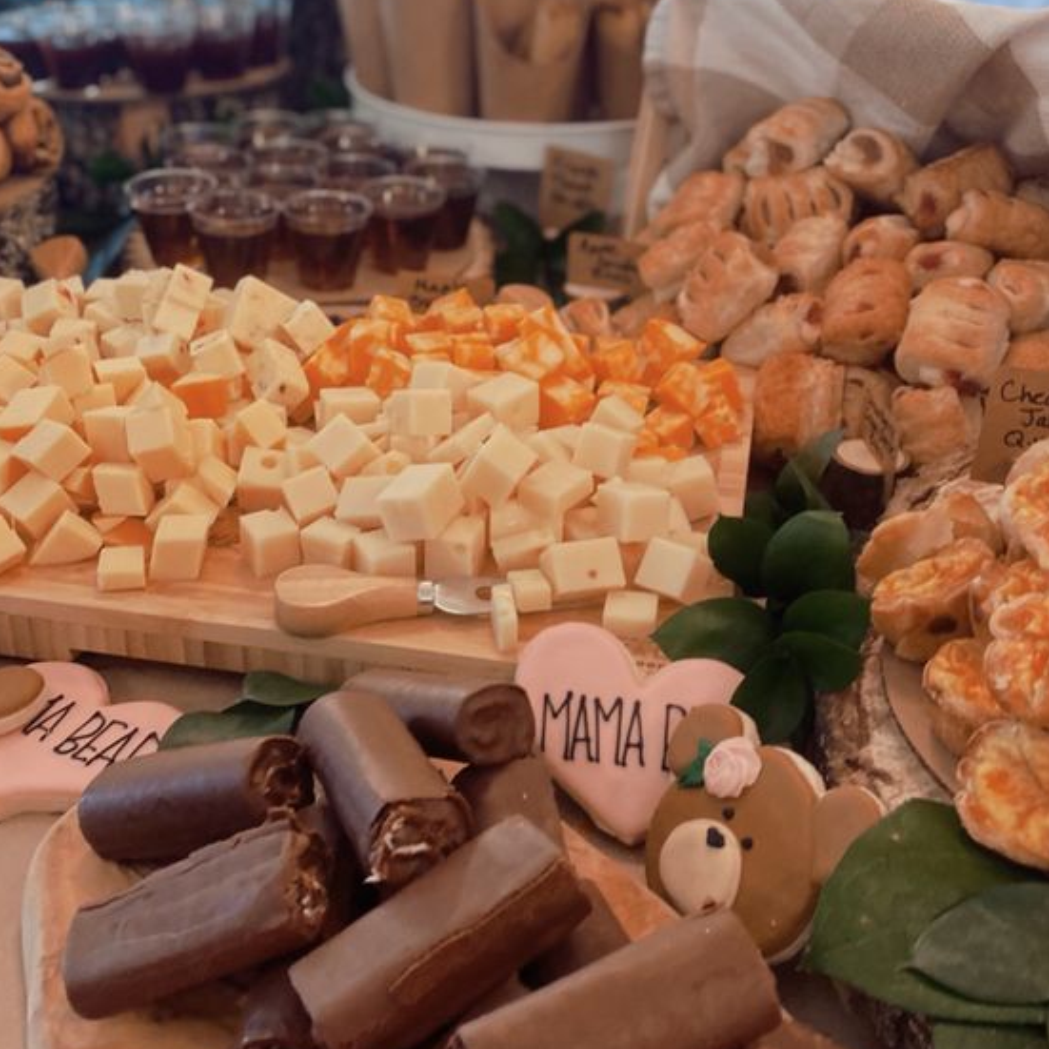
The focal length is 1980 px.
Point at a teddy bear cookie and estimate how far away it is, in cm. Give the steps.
Location: (749, 829)
Edge pixels: (684, 720), (806, 937)
Apparent size = √((806 - 684)² + (937 - 720)²) = 249 px
Physical size ≈ 7.1 cm
Distance from the camera = focal length · physical size / apparent size = 1980 · 7.1 / 249 = 56.5 cm
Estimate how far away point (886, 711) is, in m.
0.601
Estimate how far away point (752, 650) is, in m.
0.631
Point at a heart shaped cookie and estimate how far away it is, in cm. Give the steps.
Location: (612, 720)
Edge pixels: (572, 625), (646, 832)
Apparent size = √((646 - 572)² + (832 - 625)²) = 220 px
Physical size ≈ 6.8 cm
Distance from the camera = focal length · physical size / apparent size = 1980 · 6.8 / 220 = 61.2 cm
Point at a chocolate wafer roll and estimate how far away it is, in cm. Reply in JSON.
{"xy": [612, 1036], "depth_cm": 47.3}
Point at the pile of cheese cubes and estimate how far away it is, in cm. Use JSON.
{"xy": [296, 442], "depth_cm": 72.0}
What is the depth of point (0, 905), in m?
0.589
